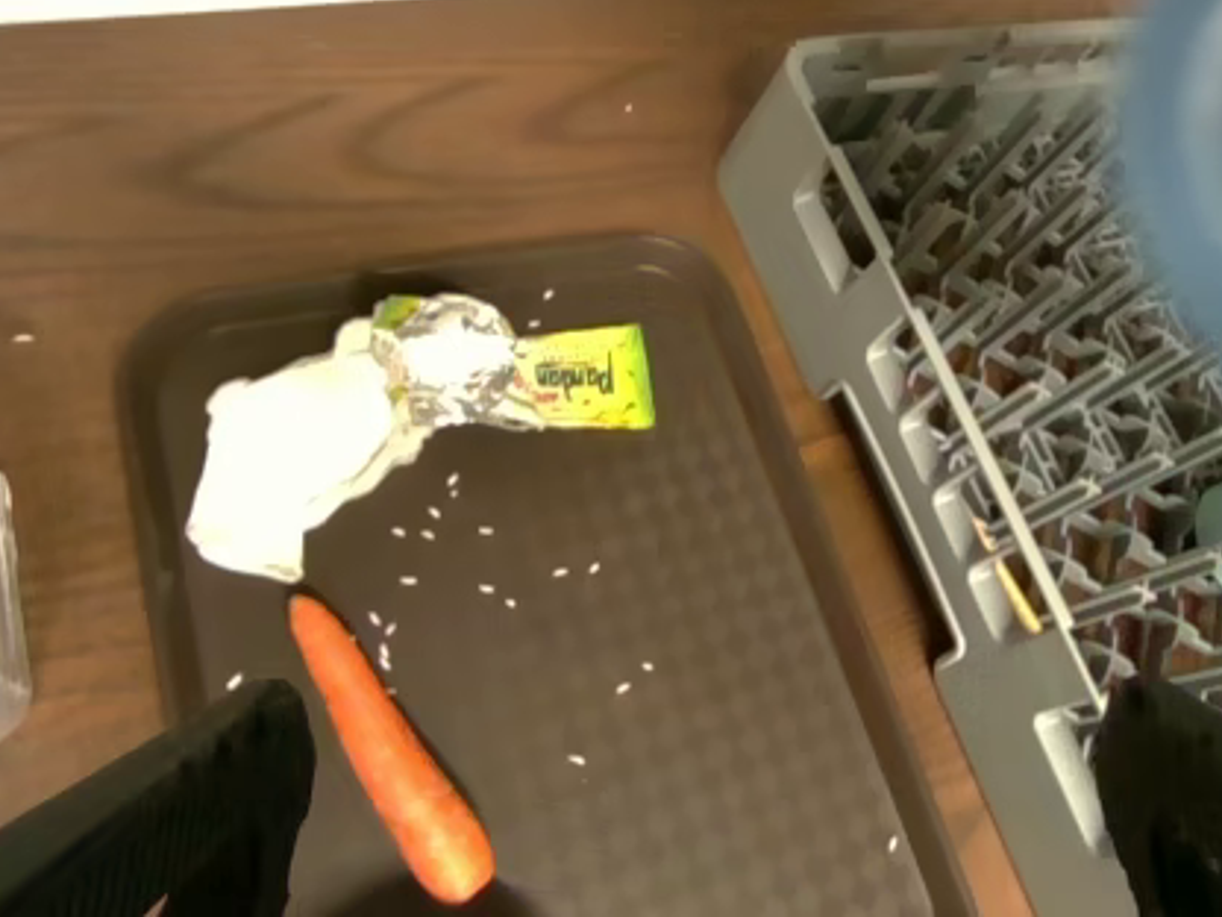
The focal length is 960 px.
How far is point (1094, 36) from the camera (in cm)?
60.0
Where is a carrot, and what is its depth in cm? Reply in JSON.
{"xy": [424, 812], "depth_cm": 36.3}
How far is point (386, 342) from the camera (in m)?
0.433
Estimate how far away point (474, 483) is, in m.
0.450
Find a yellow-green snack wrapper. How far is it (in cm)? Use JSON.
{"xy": [580, 386], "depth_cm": 48.3}
